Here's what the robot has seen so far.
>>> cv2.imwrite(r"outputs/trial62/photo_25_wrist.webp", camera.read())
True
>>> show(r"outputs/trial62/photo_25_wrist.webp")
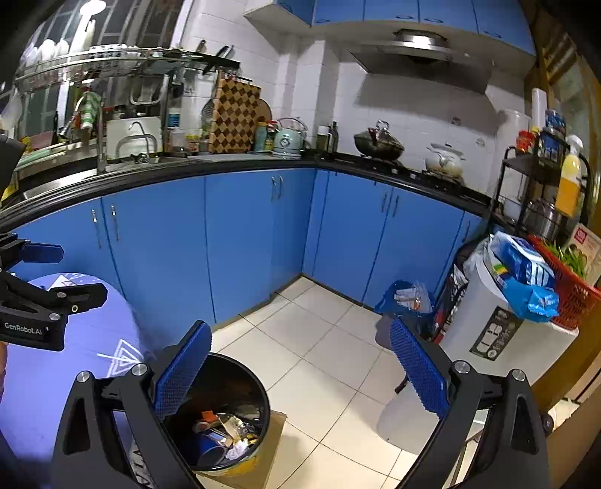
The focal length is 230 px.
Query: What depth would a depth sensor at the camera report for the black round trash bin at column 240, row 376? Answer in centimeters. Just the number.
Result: 35.5
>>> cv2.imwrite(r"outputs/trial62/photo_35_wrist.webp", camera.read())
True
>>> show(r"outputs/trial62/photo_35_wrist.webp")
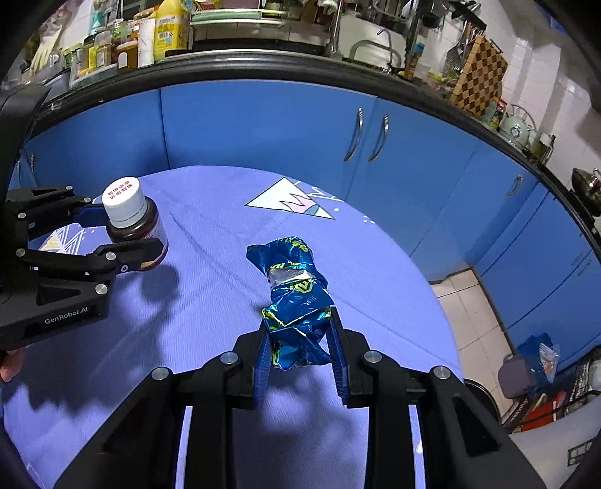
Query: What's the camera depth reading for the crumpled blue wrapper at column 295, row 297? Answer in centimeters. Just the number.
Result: 10.8
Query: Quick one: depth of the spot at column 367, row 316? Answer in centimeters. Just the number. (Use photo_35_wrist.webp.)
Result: 21.5
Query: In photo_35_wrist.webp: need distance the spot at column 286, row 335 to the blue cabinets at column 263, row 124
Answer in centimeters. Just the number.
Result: 35.6
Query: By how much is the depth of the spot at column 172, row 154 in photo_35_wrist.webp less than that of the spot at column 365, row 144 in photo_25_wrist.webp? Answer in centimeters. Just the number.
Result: 86.2
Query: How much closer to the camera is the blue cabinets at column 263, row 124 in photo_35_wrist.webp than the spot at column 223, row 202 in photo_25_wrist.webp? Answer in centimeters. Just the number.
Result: 48.7
